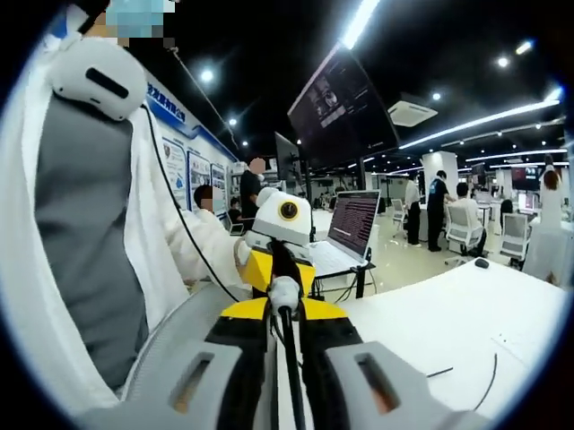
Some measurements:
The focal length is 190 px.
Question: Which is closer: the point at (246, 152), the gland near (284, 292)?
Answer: The gland near (284, 292).

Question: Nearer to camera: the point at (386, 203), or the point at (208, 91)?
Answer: The point at (208, 91).

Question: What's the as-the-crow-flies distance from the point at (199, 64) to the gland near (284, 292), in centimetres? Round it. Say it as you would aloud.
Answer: Three hundred five centimetres.

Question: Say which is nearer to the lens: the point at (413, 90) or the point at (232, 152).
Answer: The point at (413, 90).

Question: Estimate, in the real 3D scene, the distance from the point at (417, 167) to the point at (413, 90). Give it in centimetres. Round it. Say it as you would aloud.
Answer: Three hundred forty-seven centimetres.

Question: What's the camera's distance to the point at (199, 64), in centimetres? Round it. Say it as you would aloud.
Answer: One hundred eighty-two centimetres.

